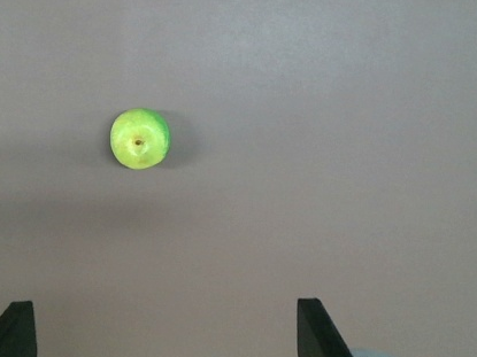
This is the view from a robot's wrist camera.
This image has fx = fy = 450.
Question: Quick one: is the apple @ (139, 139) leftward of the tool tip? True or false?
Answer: true

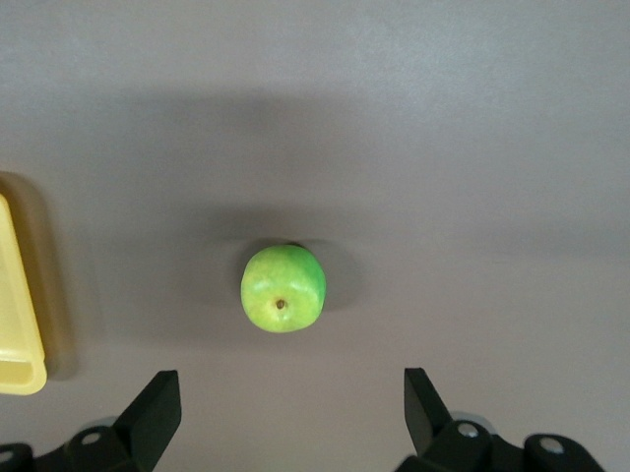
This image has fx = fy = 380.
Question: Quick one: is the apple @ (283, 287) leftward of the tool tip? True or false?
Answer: true

